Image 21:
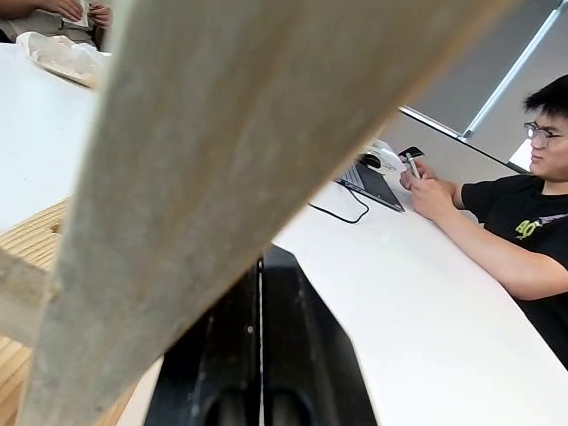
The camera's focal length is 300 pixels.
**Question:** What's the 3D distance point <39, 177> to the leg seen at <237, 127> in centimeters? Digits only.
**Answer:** 36.0

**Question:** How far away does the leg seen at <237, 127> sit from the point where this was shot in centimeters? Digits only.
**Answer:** 4.0

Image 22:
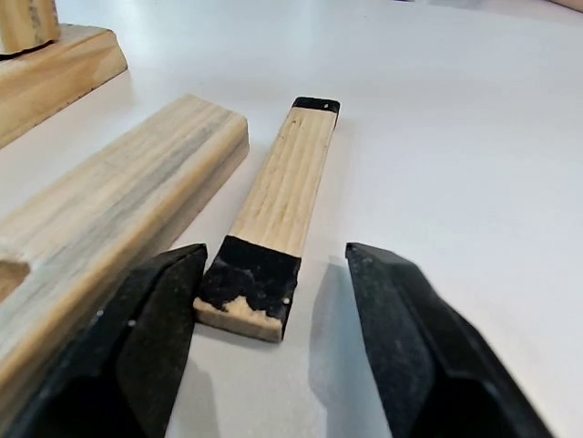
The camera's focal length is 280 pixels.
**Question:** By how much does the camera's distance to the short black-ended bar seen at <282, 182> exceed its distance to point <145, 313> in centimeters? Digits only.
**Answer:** 5.6

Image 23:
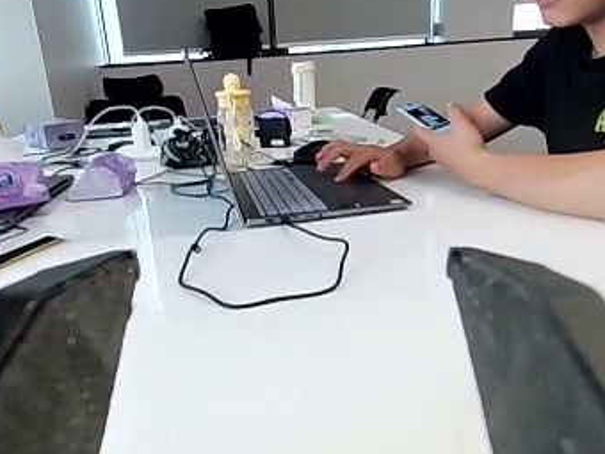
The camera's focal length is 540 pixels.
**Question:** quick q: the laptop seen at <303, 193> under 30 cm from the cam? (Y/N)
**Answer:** N.

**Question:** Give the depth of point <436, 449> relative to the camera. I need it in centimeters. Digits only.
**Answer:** 30.2

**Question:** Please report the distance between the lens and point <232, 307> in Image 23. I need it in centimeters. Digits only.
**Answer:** 48.5

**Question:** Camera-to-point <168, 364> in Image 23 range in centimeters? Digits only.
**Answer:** 40.3

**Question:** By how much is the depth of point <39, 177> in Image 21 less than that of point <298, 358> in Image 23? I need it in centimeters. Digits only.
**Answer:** 9.6

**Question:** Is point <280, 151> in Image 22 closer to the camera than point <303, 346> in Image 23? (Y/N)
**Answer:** Y.

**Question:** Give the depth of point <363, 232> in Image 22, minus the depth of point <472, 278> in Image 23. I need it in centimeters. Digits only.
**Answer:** 2.8

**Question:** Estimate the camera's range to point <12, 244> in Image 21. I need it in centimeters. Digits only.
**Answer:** 19.9

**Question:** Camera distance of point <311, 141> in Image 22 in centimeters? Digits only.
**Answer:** 13.8

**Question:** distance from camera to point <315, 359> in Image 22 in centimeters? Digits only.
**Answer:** 8.7

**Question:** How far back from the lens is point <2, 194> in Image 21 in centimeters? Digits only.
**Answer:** 26.2

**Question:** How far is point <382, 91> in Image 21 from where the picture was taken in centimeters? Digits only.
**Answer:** 4.0

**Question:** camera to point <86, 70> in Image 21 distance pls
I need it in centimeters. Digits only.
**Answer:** 58.6

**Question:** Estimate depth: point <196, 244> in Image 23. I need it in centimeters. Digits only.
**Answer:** 64.6

